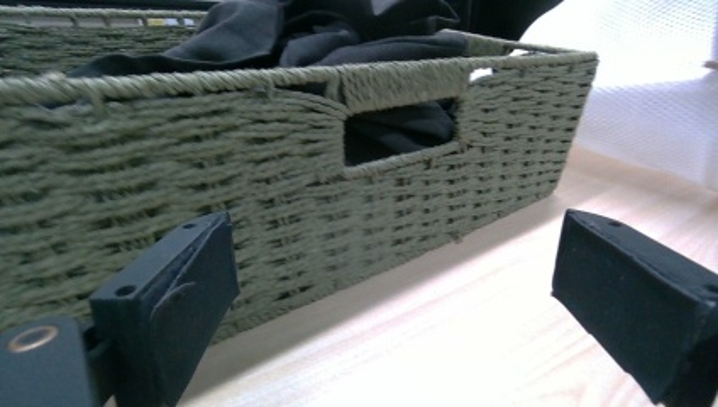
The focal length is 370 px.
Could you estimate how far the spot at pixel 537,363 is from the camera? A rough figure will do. It's about 18 centimeters away.
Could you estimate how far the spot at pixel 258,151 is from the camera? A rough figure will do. It's about 16 centimeters away.
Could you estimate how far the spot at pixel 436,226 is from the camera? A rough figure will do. It's about 25 centimeters away.
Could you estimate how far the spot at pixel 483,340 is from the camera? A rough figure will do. It's about 19 centimeters away.
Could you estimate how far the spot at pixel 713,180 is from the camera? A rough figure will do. It's about 35 centimeters away.
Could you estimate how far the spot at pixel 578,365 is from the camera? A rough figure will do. It's about 18 centimeters away.
